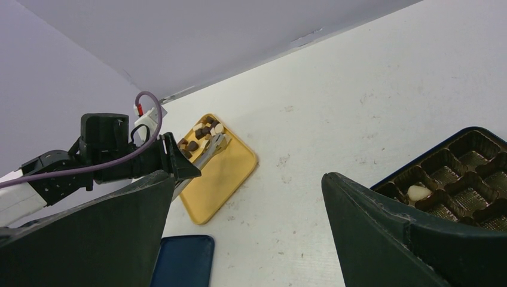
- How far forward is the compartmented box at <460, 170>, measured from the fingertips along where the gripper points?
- Approximately 12.5 centimeters.
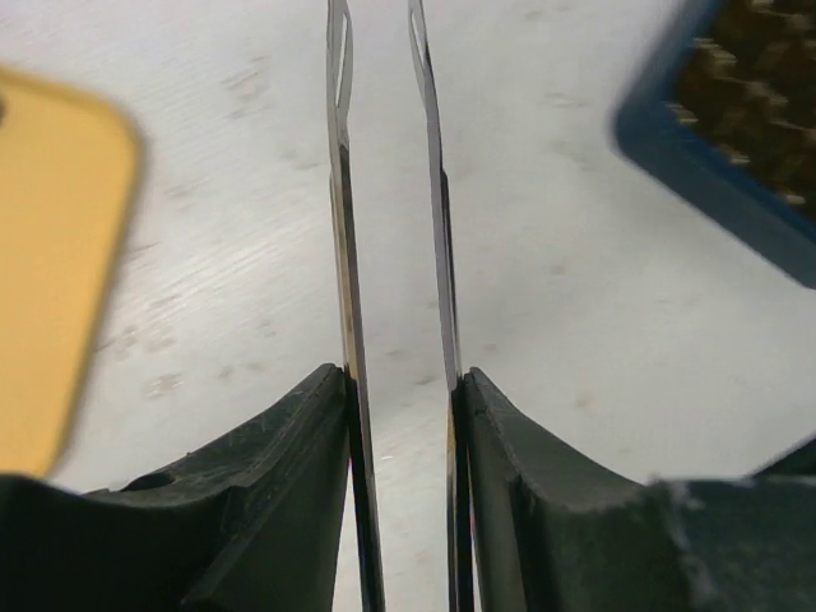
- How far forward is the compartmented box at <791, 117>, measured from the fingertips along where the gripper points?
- Approximately 20.8 centimeters.
